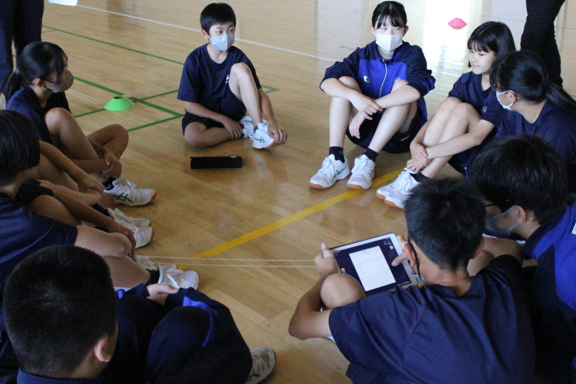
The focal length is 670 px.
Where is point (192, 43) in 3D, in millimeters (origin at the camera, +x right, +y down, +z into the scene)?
(-826, -1283, 5682)

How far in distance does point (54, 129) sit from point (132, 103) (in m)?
1.53

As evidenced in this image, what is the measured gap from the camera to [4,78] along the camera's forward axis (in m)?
3.48

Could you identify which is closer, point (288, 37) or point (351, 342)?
point (351, 342)

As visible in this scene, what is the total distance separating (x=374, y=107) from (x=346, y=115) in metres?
0.19

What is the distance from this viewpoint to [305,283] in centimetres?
232

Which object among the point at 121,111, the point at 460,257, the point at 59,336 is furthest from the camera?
the point at 121,111

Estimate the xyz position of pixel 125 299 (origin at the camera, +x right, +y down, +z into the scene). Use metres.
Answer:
(-0.38, 0.25, 1.57)

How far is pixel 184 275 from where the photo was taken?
2.29m

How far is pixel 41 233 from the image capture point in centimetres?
164

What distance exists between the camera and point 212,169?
3.24 m

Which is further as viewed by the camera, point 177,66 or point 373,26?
point 177,66

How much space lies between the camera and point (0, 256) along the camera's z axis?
1.60 meters

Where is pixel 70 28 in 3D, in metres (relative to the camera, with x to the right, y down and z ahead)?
(-2.11, -1.58, 6.35)

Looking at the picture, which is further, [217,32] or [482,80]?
[217,32]

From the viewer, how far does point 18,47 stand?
3.63 m

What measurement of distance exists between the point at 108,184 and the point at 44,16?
482cm

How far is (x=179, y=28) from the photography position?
621cm

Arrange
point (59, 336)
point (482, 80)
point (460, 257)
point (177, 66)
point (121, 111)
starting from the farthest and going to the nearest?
point (177, 66), point (121, 111), point (482, 80), point (460, 257), point (59, 336)

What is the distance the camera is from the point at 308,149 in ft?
11.4

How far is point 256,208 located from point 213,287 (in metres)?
0.63

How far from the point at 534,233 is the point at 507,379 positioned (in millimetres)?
436

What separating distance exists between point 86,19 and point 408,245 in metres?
6.06
